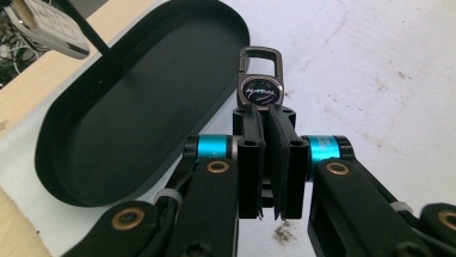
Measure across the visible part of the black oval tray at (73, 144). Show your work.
Physical size ≈ 30.1 cm
Opposite edges: (56, 196), (227, 6)
Size in the image = √((227 − 56)² + (196 − 6)²) = 256 px
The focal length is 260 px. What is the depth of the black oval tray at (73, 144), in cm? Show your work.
Depth = focal length × physical size ÷ size in the image = 260 × 30.1 ÷ 256 = 30.6 cm
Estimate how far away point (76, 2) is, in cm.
124.9
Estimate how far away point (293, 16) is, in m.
0.36
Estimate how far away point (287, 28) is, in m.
0.36
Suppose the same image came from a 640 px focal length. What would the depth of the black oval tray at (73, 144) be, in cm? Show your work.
Depth = focal length × physical size ÷ size in the image = 640 × 30.1 ÷ 256 = 75.2 cm
